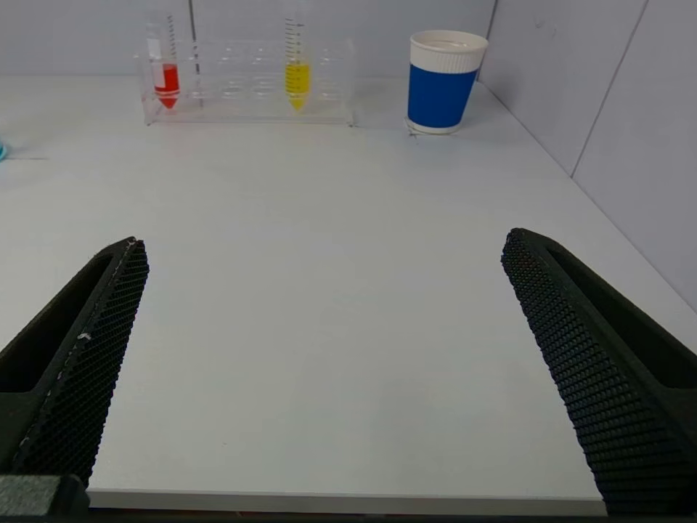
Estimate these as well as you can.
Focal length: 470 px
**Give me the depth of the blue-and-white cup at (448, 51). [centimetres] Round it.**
46

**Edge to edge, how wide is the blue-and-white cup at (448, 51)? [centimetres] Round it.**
6

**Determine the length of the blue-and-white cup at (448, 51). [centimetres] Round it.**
11

